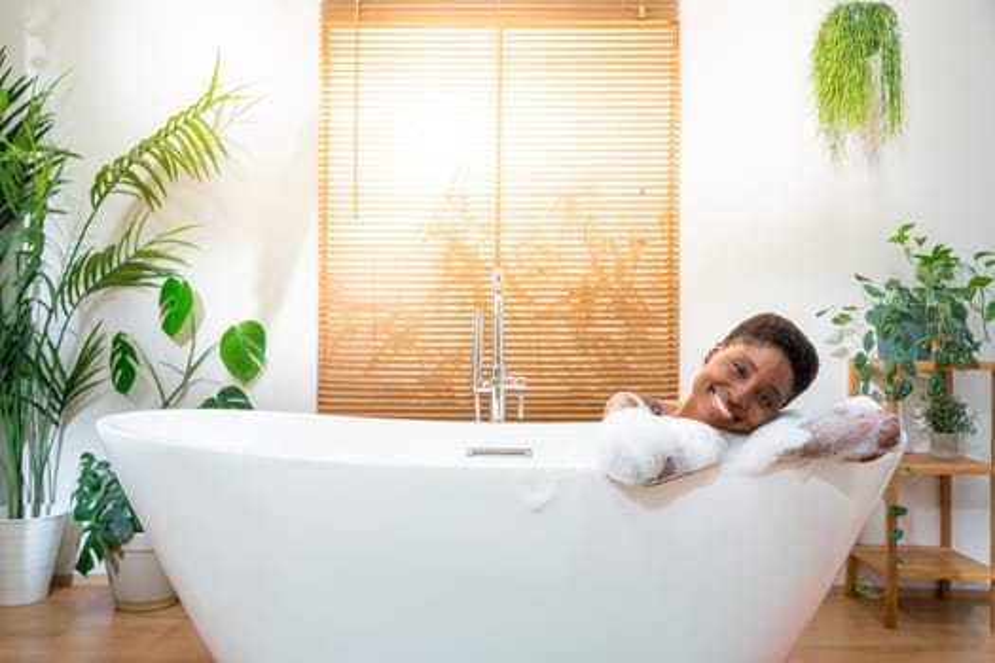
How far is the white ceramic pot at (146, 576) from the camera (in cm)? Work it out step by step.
Edges: (133, 535), (167, 607)
True size ≈ 25.1 cm
Size in the image = sqrt((167 - 133)^2 + (607 - 535)^2) = 80 px
Focal length ≈ 770 px
Depth = focal length * true size / size in the image = 770 * 25.1 / 80 = 241.6 cm
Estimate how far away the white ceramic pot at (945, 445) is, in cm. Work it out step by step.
Edges: (929, 444), (960, 444)
True size ≈ 10.1 cm
Size in the image = 960 - 929 = 31 px
Depth = focal length * true size / size in the image = 770 * 10.1 / 31 = 250.9 cm
